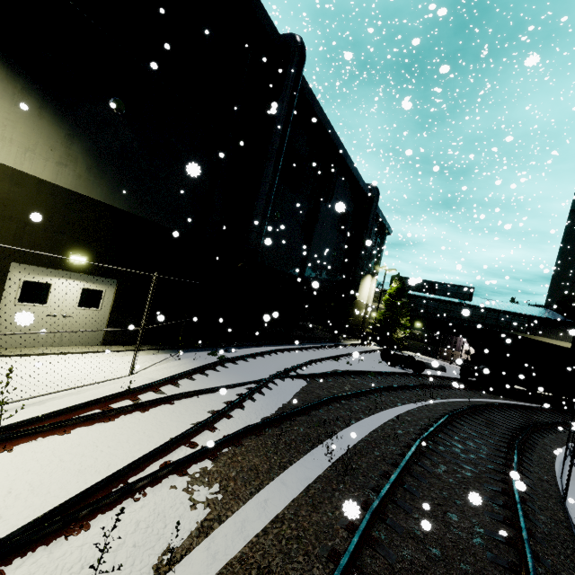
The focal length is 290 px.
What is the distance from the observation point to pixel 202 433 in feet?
19.5

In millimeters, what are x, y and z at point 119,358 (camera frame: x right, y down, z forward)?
(-5836, 2444, 9961)

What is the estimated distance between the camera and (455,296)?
39.7 metres

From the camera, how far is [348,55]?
4141 mm

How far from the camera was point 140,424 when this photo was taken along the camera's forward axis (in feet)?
19.0

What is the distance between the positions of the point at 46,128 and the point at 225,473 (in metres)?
10.2

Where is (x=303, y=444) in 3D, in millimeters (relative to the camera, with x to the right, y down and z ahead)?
(371, 3704, 6793)

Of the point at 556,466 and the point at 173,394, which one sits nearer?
the point at 173,394

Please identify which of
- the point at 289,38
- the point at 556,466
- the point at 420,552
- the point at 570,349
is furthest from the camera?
the point at 570,349

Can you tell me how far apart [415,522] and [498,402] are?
17.4m

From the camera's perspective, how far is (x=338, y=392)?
11.5 meters

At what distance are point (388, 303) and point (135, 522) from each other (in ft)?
118

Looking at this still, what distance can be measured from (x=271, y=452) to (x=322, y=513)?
5.60 ft

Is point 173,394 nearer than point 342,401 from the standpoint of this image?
Yes

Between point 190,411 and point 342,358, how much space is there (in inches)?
586

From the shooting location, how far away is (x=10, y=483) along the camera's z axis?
3.74 meters

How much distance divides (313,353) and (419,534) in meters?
14.6

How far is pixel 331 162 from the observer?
2172 cm

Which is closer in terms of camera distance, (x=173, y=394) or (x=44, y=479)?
(x=44, y=479)

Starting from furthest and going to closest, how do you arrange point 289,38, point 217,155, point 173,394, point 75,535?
point 289,38 > point 217,155 > point 173,394 > point 75,535

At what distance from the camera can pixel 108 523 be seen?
3.49 meters

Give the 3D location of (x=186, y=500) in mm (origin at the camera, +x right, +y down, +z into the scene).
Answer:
(-1471, 3105, 4184)

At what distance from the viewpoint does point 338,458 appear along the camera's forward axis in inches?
260
